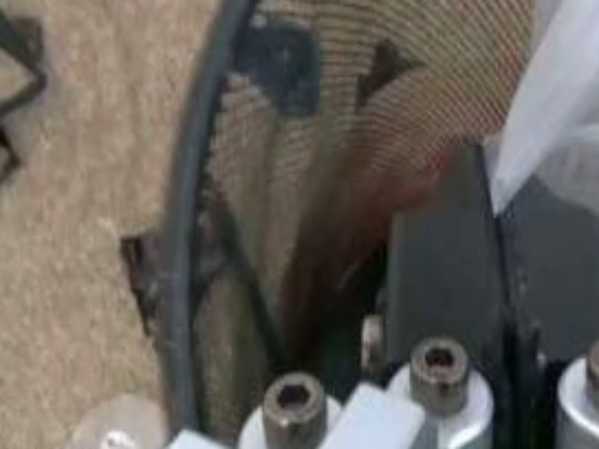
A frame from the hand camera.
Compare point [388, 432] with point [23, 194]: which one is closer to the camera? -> point [388, 432]
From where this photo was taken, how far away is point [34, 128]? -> 46 centimeters
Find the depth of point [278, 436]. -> 9 centimeters
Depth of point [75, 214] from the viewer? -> 44 centimeters
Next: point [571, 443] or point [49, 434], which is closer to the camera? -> point [571, 443]
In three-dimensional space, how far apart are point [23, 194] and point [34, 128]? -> 3 centimeters
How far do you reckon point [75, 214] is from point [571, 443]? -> 39 centimeters
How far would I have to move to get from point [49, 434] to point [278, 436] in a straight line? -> 35 centimeters
